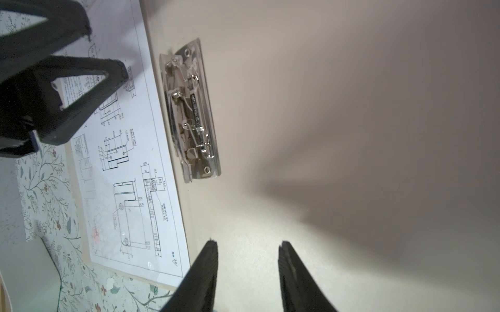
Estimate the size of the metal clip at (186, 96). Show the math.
Actual size ≈ 10.3 cm
Edge pixels: (179, 50), (200, 178)
Size in pixels = √((200 − 179)² + (178 − 50)²) = 130 px
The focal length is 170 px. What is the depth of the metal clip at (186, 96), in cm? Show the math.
Distance from the camera = focal length × actual size ÷ size in pixels = 170 × 10.3 ÷ 130 = 13.5 cm
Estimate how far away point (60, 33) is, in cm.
9.6
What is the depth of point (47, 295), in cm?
32.9
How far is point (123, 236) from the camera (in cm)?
21.6
